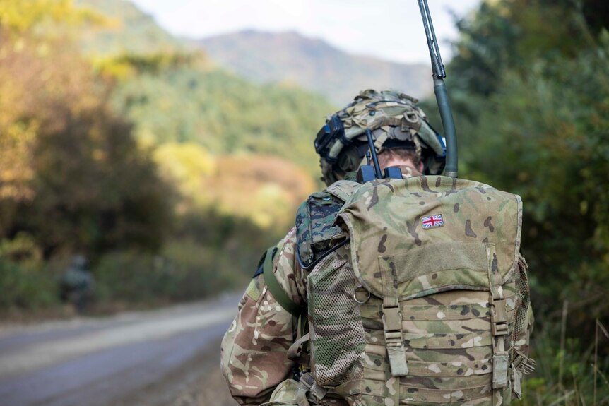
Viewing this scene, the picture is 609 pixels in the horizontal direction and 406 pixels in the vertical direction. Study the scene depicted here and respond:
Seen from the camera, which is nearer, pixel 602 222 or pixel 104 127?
pixel 602 222

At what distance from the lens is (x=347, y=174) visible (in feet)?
8.99

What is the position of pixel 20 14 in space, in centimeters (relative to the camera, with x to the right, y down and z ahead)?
(-762, -506, 2025)

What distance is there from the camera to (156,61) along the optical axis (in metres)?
28.9

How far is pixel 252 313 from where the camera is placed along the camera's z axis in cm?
251

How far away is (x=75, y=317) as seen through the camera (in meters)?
17.2

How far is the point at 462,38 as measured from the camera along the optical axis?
16734mm

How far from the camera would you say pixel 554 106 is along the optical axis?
768 centimetres

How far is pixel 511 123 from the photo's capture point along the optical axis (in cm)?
849

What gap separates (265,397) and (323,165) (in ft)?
3.08

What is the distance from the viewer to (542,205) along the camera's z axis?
7.20 meters

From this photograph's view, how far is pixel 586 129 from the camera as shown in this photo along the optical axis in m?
5.69

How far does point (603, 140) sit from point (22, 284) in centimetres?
1324

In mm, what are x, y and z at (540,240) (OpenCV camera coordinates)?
(2509, 398, 8023)

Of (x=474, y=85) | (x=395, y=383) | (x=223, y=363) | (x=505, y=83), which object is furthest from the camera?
(x=474, y=85)

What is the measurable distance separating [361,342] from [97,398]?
17.5ft

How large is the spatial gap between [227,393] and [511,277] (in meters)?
5.90

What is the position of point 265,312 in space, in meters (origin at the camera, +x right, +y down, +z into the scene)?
(-0.13, 0.36, 2.50)

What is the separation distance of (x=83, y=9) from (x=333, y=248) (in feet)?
78.7

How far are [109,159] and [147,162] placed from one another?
1.63 metres

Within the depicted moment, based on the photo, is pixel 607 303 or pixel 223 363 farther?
pixel 607 303

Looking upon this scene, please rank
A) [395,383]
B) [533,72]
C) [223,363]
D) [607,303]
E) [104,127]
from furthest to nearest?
[104,127] → [533,72] → [607,303] → [223,363] → [395,383]
